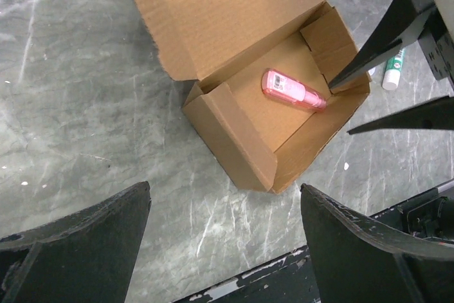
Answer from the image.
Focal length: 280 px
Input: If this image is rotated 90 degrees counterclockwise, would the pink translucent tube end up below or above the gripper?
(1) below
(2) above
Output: (2)
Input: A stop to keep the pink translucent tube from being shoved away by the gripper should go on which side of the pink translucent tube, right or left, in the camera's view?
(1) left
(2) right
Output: (2)
